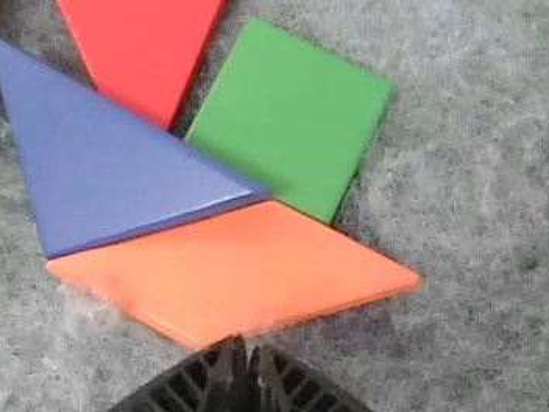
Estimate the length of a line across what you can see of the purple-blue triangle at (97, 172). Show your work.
True size ~ 3.3 cm
Edge pixels: (50, 256), (131, 112)
Size in pixels = sqrt((131 - 50)**2 + (256 - 112)**2) = 165 px
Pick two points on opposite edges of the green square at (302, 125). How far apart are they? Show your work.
True size ~ 3.5 cm
Edge pixels: (215, 81), (360, 154)
Size in pixels = sqrt((360 - 215)**2 + (154 - 81)**2) = 162 px
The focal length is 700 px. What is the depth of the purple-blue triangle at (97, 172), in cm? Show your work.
Depth = focal length * true size / size in pixels = 700 * 3.3 / 165 = 14.0 cm
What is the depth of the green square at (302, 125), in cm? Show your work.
Depth = focal length * true size / size in pixels = 700 * 3.5 / 162 = 15.1 cm
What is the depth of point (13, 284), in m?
0.145
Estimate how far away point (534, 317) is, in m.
0.150
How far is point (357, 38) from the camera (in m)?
0.160
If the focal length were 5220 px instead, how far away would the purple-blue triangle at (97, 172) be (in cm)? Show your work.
Depth = focal length * true size / size in pixels = 5220 * 3.3 / 165 = 104.4 cm
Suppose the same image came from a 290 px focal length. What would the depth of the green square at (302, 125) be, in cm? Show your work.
Depth = focal length * true size / size in pixels = 290 * 3.5 / 162 = 6.3 cm
